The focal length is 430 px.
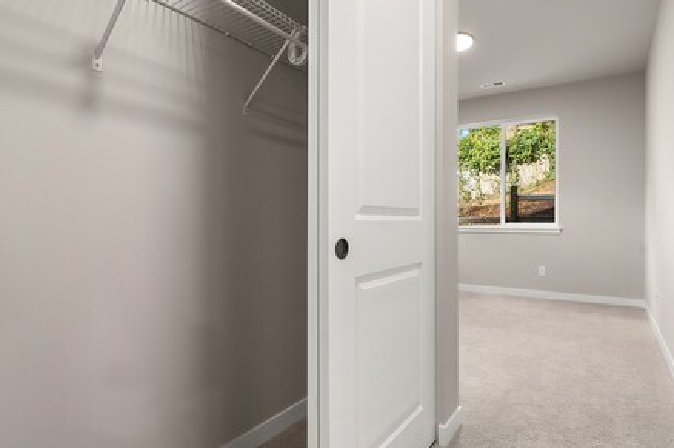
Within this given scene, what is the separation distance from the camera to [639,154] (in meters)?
4.60

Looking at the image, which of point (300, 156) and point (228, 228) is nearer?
point (228, 228)

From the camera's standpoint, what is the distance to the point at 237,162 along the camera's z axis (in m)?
1.75

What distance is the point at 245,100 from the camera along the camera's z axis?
5.84 feet

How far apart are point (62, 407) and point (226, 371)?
57 centimetres

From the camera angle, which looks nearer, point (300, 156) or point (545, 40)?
point (300, 156)

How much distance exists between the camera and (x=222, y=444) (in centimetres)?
165

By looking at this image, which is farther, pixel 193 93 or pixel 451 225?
pixel 451 225

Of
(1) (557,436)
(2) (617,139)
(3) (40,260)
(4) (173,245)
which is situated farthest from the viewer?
(2) (617,139)

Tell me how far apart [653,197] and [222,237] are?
395 cm

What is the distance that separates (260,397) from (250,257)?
59 centimetres

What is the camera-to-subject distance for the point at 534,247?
5.30 m

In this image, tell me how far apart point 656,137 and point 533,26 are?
1.43m

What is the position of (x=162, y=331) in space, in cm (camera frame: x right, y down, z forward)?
(-57, 36, 146)

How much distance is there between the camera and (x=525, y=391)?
228 cm

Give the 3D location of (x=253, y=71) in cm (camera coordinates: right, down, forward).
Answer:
(-33, -62, 180)

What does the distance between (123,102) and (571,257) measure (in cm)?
517

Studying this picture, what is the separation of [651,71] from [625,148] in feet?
3.72

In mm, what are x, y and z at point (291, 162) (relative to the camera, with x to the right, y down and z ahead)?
(-199, -280, 2005)

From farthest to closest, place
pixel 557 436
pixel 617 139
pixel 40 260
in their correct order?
pixel 617 139 > pixel 557 436 > pixel 40 260

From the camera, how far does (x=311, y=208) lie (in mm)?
1119

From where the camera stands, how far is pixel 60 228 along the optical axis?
4.06ft

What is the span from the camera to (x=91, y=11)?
4.29ft
